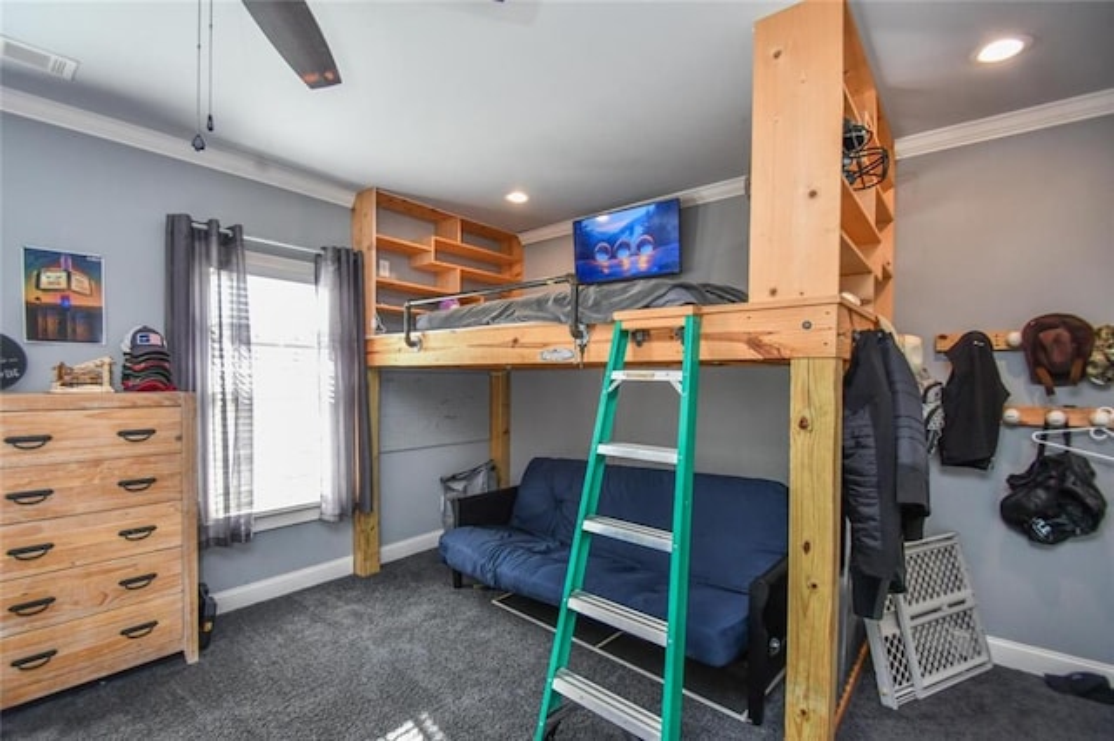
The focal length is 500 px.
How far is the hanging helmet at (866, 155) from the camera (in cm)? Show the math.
Opposite edges: (860, 122), (860, 190)
Physical size ~ 26.7 cm
Size in the image = 190 - 122 = 68 px
Depth = focal length * physical size / size in the image = 500 * 26.7 / 68 = 196.3 cm
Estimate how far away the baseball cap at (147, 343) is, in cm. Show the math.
Opposite edges: (120, 343), (167, 343)
Physical size ~ 23.2 cm
Size in the image = 167 - 120 = 47 px
Depth = focal length * physical size / size in the image = 500 * 23.2 / 47 = 246.8 cm
